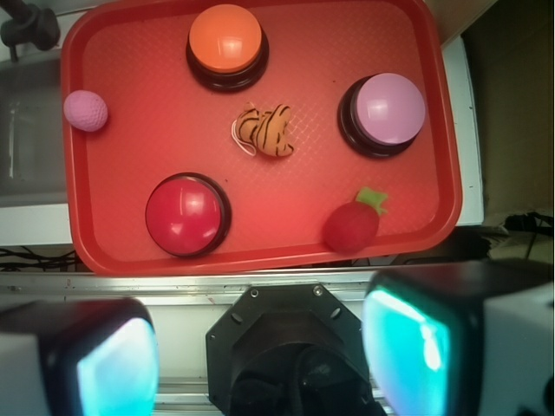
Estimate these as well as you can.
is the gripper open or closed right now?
The gripper is open, with a wide gap between its two fingers.
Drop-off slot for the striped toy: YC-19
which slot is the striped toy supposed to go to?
Slot YC-19
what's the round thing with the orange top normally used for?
Pressing, as a push button
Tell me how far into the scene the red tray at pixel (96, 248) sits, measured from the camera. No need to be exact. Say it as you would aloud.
Twenty-eight centimetres
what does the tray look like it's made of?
It looks like it's made of textured plastic.
